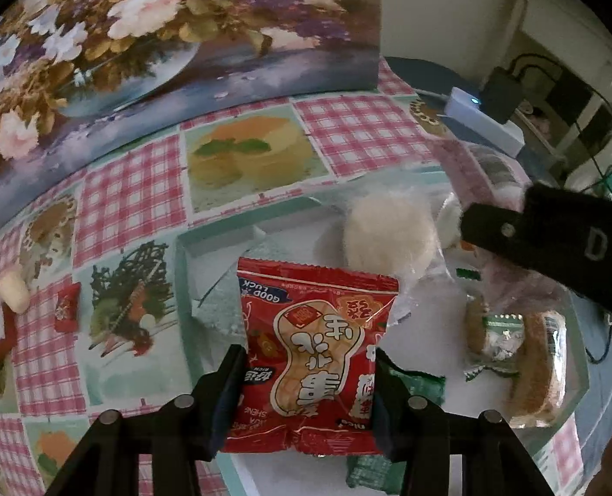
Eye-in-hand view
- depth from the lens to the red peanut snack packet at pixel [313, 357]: 9 centimetres
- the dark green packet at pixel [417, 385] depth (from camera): 12 centimetres
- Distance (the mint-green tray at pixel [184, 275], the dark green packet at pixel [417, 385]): 15 centimetres
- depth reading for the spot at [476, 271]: 17 centimetres
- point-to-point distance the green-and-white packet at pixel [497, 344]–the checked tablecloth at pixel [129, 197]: 32 centimetres
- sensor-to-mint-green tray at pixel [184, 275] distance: 15 centimetres
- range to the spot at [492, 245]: 9 centimetres
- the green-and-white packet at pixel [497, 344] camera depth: 14 centimetres
